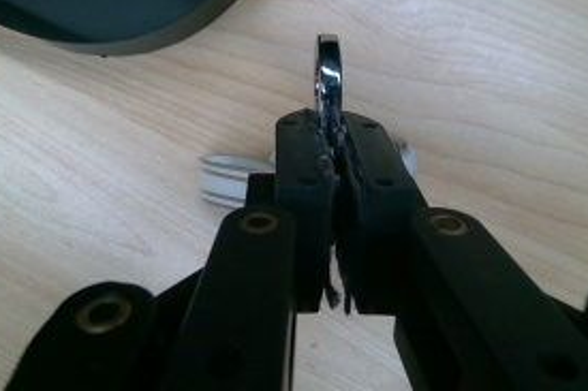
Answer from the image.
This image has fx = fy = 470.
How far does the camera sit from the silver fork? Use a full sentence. The scene depth at the silver fork is 8.3 inches.
